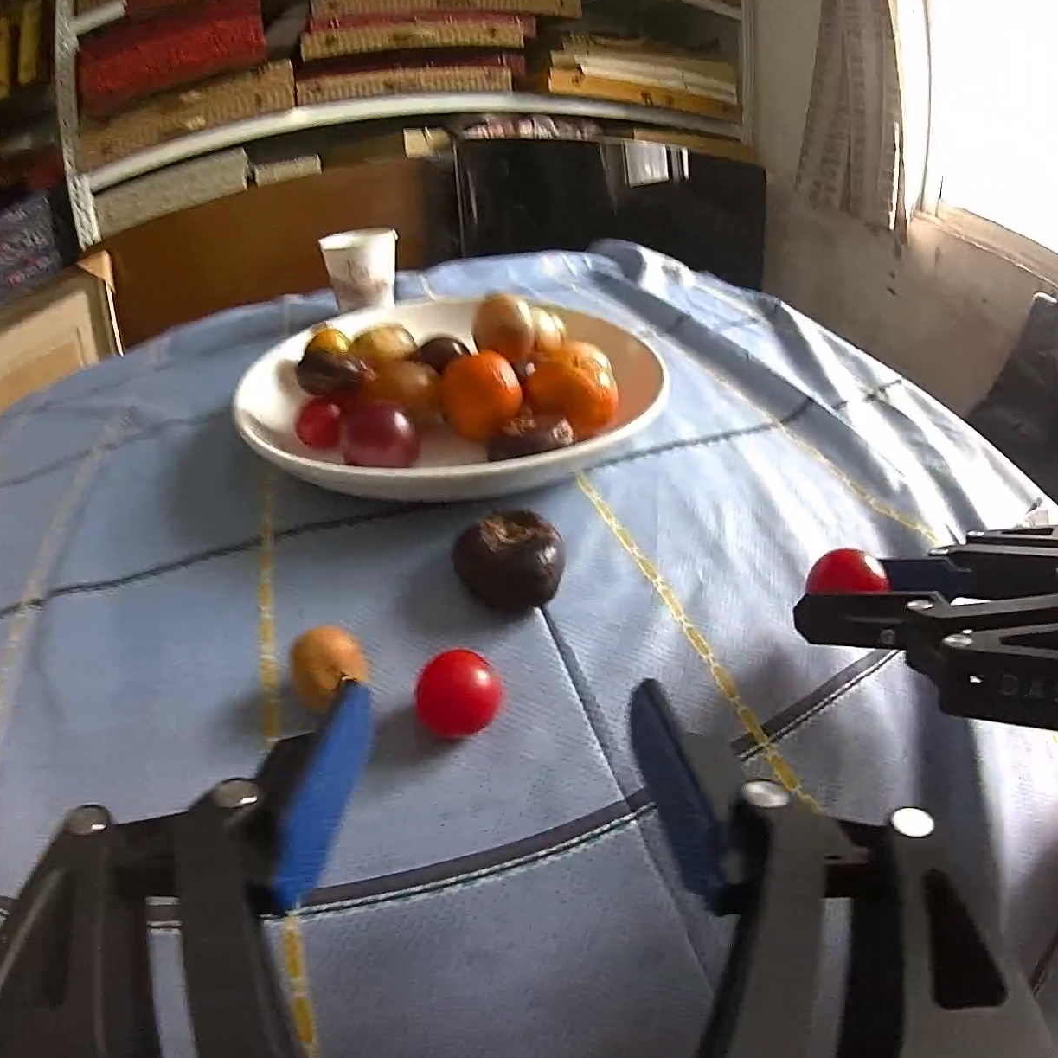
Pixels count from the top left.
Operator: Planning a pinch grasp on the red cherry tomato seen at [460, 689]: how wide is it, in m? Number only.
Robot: 0.027
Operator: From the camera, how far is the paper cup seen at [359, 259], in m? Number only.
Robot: 0.416
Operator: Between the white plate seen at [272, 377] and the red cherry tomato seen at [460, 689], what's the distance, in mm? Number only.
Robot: 262
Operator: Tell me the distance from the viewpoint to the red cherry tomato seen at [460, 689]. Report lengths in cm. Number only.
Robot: 15.5
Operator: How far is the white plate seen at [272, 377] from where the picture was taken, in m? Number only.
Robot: 0.313
